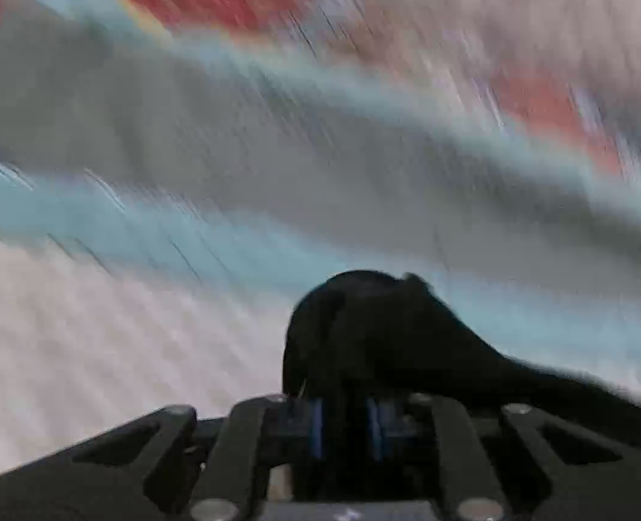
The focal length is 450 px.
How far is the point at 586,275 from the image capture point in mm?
496

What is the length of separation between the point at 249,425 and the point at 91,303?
252 millimetres

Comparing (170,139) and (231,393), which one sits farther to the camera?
(170,139)

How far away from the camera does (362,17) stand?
77.7 centimetres

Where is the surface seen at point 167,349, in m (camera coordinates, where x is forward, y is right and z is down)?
(0.278, -0.100, 0.057)

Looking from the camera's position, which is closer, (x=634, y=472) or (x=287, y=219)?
(x=634, y=472)

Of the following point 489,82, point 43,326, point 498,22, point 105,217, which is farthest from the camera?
point 498,22

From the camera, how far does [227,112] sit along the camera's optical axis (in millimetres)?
474

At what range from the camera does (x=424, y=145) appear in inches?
20.06

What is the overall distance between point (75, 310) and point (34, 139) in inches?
9.03

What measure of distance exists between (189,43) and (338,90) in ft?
0.686

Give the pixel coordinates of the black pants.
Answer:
(373, 322)

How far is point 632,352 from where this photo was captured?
0.401 meters

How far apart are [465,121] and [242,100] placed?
0.295 m

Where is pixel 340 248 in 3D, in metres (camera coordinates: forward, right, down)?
(0.425, 0.019, -0.012)

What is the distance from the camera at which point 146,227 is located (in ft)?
1.209

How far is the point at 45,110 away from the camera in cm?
39.9

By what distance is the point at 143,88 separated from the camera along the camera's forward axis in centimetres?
45.5
